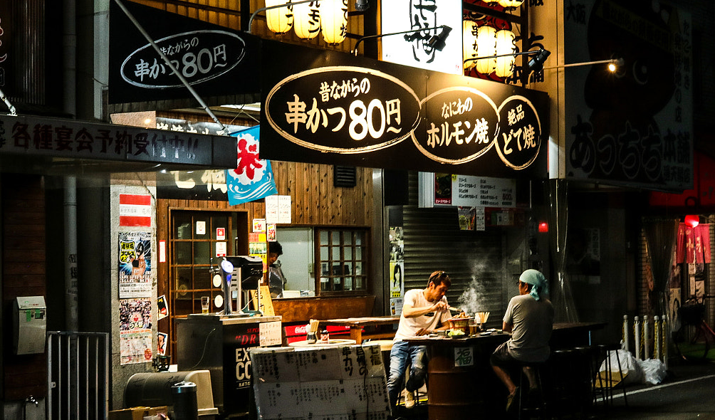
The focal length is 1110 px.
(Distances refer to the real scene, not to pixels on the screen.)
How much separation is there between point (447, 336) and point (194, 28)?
478 centimetres

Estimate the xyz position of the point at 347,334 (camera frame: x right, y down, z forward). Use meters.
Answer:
(-0.15, 1.85, 16.46)

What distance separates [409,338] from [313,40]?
164 inches

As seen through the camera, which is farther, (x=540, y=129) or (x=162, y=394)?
(x=540, y=129)

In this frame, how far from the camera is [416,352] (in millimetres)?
14447

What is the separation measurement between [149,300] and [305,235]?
3.69 metres

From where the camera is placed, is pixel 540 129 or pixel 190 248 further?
pixel 540 129

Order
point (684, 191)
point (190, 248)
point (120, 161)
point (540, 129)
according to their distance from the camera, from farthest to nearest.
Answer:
1. point (684, 191)
2. point (540, 129)
3. point (190, 248)
4. point (120, 161)

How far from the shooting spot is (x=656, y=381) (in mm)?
18354

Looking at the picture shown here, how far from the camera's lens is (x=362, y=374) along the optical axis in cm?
1226

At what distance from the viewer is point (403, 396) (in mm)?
15528

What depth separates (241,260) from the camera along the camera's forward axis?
48.1ft

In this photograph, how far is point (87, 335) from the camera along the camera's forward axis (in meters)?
12.4

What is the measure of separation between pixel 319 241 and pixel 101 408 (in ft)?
17.3

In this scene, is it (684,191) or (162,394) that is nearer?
(162,394)

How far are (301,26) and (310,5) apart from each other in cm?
31

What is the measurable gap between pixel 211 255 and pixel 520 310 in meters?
4.51

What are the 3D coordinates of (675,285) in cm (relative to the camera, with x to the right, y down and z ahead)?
(731, 173, 2521)

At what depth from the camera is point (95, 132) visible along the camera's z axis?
33.4 feet

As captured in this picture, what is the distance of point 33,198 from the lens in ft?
41.3

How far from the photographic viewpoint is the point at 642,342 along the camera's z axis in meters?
19.2

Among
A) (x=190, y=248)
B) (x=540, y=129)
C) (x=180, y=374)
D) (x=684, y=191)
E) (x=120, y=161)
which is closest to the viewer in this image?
(x=120, y=161)

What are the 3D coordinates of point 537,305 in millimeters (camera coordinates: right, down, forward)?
(2147, 1144, 13176)
